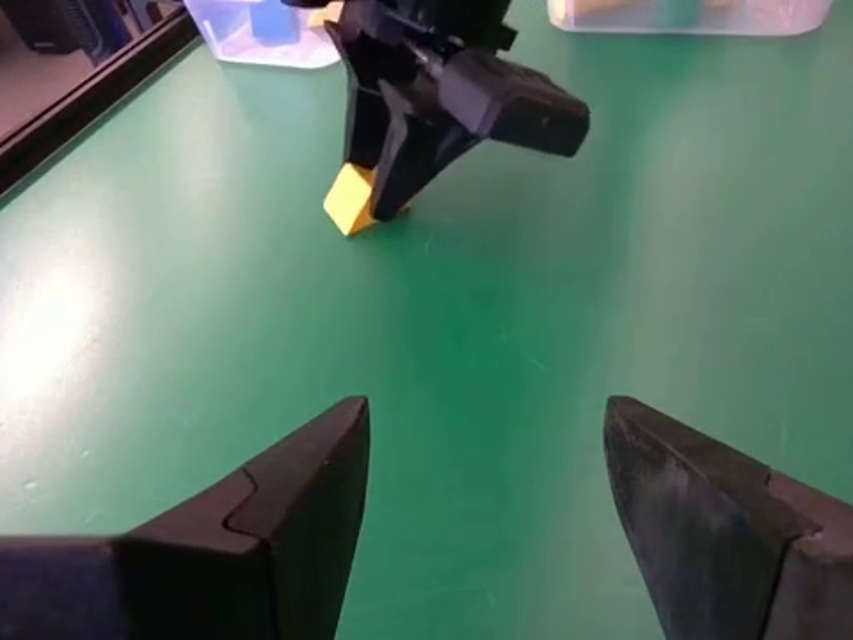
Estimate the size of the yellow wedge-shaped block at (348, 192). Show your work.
Physical size ≈ 3.6 cm
Opposite edges: (348, 164), (350, 235)
Size in pixels = √((350 - 348)² + (235 - 164)²) = 71 px
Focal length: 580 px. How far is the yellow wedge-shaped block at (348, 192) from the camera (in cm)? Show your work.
Distance from the camera = focal length · physical size / size in pixels = 580 · 3.6 / 71 = 29.4 cm
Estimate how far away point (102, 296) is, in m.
0.302
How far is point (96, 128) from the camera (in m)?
0.428
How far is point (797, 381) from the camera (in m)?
0.214
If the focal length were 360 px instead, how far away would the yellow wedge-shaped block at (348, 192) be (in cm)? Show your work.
Distance from the camera = focal length · physical size / size in pixels = 360 · 3.6 / 71 = 18.3 cm
